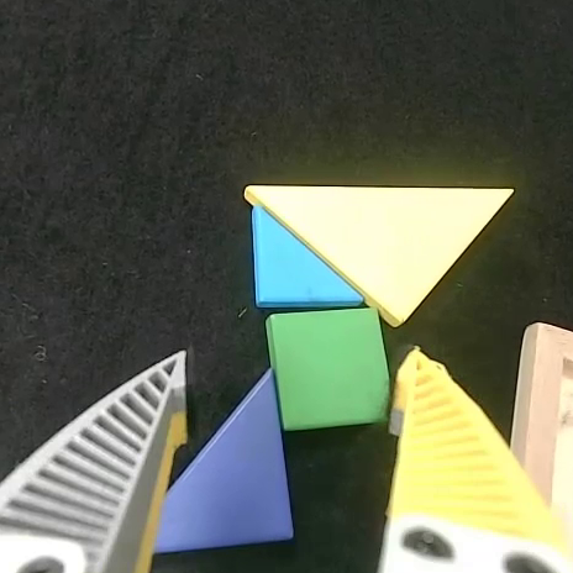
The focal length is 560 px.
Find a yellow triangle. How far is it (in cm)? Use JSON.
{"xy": [384, 230], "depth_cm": 19.0}
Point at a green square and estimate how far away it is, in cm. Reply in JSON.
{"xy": [326, 366], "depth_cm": 17.2}
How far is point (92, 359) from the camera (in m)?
0.174
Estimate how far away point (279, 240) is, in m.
0.186
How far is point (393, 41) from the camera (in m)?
0.228
